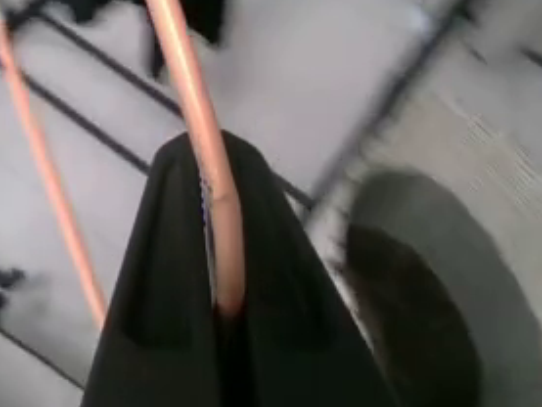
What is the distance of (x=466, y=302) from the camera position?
1.035 m

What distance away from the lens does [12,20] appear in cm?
124.0

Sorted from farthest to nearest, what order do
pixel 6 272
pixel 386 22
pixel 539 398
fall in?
pixel 386 22, pixel 6 272, pixel 539 398

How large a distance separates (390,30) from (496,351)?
2.489 ft

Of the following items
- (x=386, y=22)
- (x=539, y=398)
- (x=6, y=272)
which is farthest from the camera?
(x=386, y=22)

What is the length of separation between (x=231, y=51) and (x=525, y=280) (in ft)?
2.400

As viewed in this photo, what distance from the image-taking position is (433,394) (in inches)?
40.75

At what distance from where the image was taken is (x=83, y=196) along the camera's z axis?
45.73 inches

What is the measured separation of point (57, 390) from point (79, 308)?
11.49 inches

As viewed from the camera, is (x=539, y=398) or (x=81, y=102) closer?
(x=539, y=398)

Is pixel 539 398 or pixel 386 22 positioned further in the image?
pixel 386 22

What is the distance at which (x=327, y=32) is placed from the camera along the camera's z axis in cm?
142.1

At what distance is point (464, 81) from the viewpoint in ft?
4.835

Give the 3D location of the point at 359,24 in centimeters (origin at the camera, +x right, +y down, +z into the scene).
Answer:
(19.0, -40.0, 144.5)

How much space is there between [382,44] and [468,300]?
2.116 ft

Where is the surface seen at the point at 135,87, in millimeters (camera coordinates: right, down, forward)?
(-276, -240, 1265)

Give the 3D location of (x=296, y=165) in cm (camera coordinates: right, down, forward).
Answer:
(4.6, -7.8, 128.6)

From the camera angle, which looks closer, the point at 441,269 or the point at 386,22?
the point at 441,269

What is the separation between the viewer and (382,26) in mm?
1458

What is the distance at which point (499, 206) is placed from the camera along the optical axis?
0.919 metres

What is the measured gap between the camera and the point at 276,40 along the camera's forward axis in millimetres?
1385

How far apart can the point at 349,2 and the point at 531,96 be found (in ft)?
1.461

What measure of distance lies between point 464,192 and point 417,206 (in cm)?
9.0
